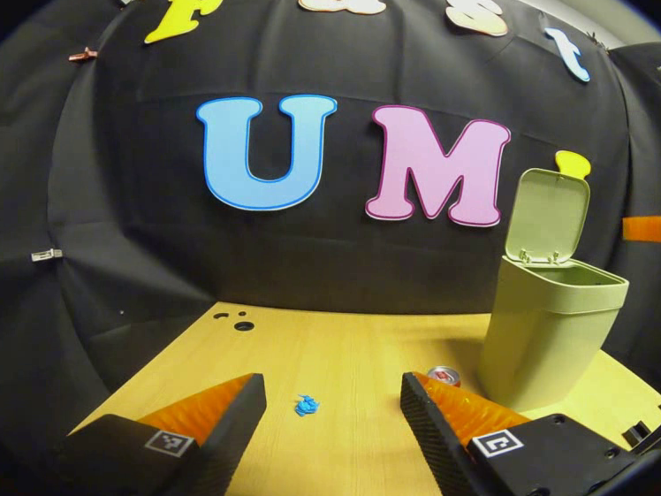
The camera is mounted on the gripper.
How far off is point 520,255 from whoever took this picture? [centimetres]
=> 44.1
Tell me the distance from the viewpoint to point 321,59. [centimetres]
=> 55.4
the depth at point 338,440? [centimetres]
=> 33.5
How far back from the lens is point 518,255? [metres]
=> 0.443
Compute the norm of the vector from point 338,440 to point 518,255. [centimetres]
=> 47.5
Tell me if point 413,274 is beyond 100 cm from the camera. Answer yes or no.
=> no
